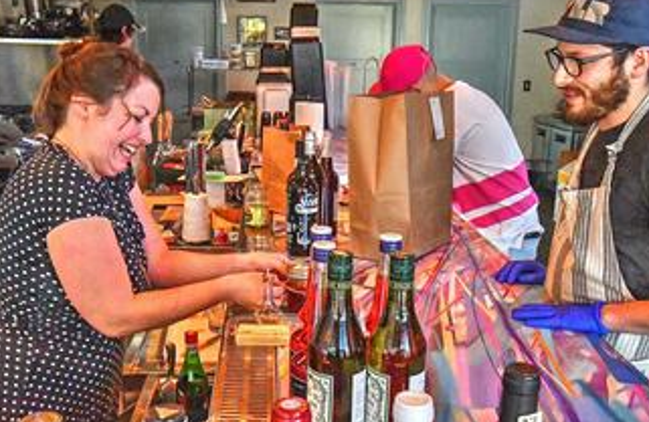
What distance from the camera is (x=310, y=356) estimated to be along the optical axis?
3.46 feet

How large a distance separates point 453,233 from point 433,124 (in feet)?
1.65

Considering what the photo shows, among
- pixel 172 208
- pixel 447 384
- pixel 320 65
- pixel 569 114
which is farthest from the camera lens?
pixel 320 65

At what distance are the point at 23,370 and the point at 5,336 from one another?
3.4 inches

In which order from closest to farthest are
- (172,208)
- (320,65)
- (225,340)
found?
(225,340) < (172,208) < (320,65)

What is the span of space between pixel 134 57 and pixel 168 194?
6.04ft

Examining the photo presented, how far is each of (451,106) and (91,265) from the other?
92 centimetres

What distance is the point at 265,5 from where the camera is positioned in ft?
33.2

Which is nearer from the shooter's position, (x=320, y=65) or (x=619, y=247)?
(x=619, y=247)

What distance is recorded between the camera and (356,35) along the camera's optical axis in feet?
33.0

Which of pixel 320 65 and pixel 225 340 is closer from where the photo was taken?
pixel 225 340

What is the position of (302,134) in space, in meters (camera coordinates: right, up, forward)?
(-0.06, 0.22, 2.23)

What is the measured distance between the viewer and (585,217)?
1.74m

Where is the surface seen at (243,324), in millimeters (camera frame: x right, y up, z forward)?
(-165, -231, 1552)

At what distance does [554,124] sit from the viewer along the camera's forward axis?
8847mm

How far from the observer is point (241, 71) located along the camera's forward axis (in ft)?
22.3

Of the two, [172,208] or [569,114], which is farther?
[172,208]

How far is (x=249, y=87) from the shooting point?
22.6ft

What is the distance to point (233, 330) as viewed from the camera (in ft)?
5.18

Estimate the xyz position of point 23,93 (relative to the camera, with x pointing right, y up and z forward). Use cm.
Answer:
(-236, 91, 607)

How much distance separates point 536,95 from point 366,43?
91.4 inches

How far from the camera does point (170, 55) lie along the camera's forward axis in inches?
410

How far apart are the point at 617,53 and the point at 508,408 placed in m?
1.28
